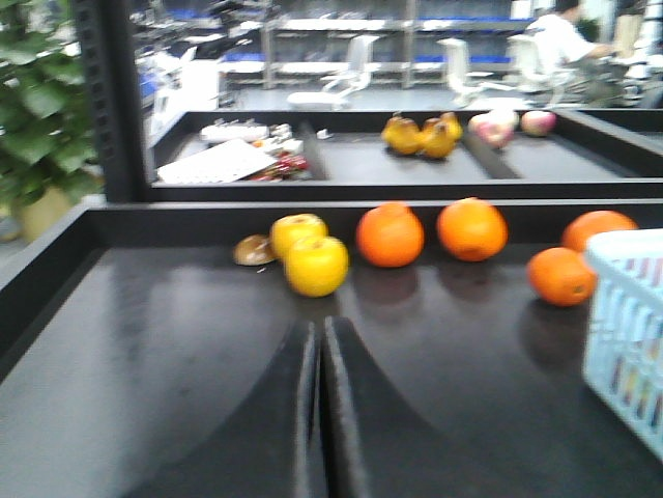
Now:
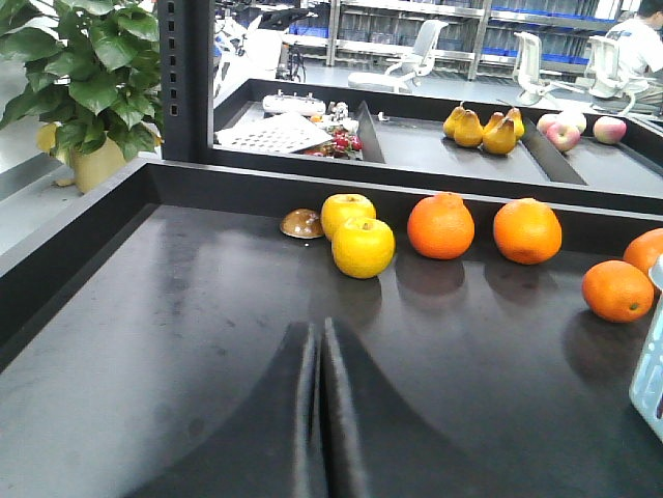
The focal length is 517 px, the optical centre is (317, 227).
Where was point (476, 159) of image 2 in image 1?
[417, 165]
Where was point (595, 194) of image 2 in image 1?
[530, 186]
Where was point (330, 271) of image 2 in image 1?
[287, 294]
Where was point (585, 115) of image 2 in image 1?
[515, 112]
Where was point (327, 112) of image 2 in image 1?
[270, 135]
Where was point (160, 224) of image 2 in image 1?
[108, 269]
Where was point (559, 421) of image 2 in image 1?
[522, 410]
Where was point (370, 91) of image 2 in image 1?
[308, 111]
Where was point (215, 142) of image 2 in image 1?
[157, 179]
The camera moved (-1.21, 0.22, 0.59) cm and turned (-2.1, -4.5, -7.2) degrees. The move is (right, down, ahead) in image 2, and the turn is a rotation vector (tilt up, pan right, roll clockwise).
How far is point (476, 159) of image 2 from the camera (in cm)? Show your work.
Same point in image 1: (417, 165)
Lens distortion: small
With the camera's turn undone = (417, 165) rotated by (2.1, 4.5, 7.2) degrees = (469, 160)
Parallax in x = 469 − 476 = -7 px, too small to triangulate
Depth by eye ≈ 122.6 cm
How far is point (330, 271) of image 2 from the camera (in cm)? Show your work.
Same point in image 1: (287, 294)
Lens distortion: small
With the camera's turn undone = (287, 294) rotated by (2.1, 4.5, 7.2) degrees = (321, 273)
Parallax in x = 321 − 330 = -9 px, too small to triangulate
Depth by eye ≈ 70.2 cm
